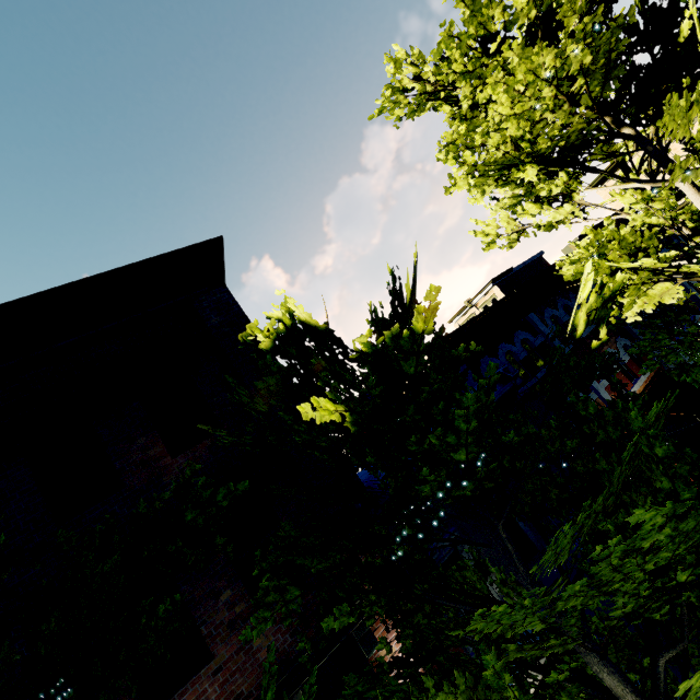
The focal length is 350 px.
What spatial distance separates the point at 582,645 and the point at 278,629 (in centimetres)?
443

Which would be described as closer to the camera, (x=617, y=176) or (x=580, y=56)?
(x=580, y=56)

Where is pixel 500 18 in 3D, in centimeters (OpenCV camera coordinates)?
(346, -763, 805)

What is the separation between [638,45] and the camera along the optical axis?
8492mm

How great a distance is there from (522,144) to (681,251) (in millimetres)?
5301

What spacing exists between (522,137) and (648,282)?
473 cm

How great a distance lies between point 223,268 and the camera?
887 cm

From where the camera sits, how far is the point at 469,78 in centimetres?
882

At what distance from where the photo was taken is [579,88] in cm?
816

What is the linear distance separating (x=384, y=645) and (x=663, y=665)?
8.98ft

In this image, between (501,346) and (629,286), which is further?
(501,346)

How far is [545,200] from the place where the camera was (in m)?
11.0

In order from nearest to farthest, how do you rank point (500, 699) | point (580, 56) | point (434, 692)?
1. point (500, 699)
2. point (434, 692)
3. point (580, 56)

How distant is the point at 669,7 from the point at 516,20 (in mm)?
3501

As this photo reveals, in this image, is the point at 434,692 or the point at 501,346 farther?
the point at 501,346

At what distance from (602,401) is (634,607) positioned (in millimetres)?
10559

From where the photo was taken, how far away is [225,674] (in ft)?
17.3

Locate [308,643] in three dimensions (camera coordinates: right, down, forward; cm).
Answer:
(-45, 319, 380)

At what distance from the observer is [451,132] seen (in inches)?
381

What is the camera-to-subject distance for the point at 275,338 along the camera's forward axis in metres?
3.86

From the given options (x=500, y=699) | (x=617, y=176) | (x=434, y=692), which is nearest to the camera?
(x=500, y=699)

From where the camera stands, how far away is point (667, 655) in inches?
132

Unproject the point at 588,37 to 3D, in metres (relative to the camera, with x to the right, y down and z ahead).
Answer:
(5.13, -6.71, 7.52)
